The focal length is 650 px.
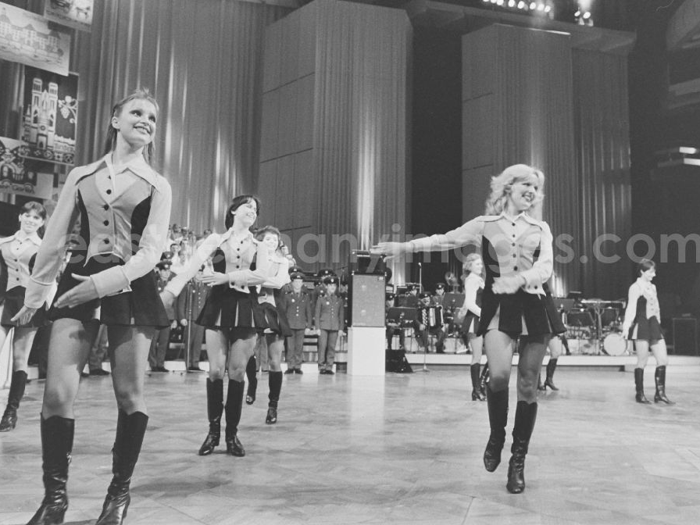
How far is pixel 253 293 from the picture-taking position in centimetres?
423

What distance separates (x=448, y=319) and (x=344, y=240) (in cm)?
353

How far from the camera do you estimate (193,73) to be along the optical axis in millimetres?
16724

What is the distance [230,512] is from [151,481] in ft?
2.38

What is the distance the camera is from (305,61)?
54.6 ft

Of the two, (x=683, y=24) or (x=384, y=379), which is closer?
(x=384, y=379)

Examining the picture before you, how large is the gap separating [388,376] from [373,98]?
8.52 m

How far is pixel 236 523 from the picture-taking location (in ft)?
8.22

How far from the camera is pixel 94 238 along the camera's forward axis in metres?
2.40

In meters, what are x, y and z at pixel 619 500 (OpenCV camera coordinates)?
(1.24, 1.10, 3.00)

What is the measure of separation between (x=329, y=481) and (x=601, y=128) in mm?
18272

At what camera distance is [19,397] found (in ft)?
15.6

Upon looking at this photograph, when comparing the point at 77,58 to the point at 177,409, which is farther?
the point at 77,58

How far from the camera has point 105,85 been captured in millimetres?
15601

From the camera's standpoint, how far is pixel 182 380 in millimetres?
9151

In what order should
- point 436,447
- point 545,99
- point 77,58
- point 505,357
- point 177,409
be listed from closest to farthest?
point 505,357 → point 436,447 → point 177,409 → point 77,58 → point 545,99

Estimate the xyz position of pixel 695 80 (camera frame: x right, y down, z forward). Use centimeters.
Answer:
(875, -460, 1646)

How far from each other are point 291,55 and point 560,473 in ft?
49.7

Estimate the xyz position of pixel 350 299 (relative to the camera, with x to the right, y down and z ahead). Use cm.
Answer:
(1, 65, 1142)

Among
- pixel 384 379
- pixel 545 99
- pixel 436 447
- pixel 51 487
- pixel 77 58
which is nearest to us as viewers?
pixel 51 487

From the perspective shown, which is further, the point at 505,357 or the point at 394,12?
the point at 394,12

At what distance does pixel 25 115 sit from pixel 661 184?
51.0 feet

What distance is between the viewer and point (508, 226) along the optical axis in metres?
3.51
